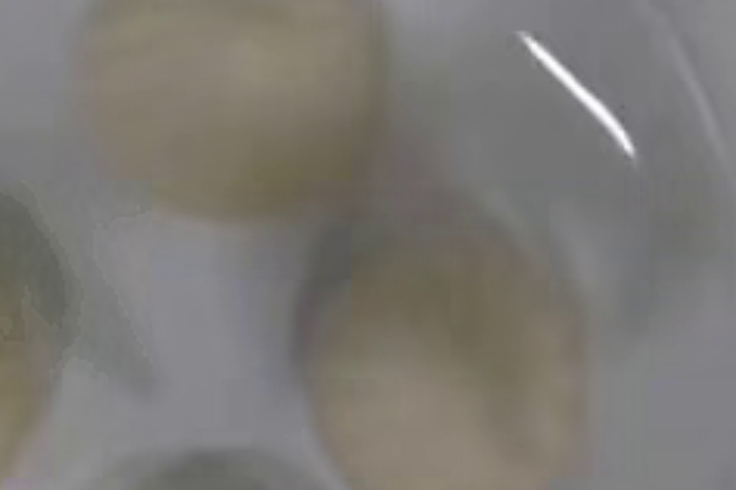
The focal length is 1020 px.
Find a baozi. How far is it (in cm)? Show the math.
Pixel: (430, 364)
Endpoints: (312, 405), (577, 329)
Apparent size = √((577 − 312)² + (405 − 329)²) = 276 px
Physical size ≈ 8.5 cm
Distance from the camera = focal length × physical size ÷ apparent size = 1020 × 8.5 ÷ 276 = 31.4 cm
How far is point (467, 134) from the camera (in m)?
0.302
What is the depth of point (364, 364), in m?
0.302
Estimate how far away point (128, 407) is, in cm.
28.8
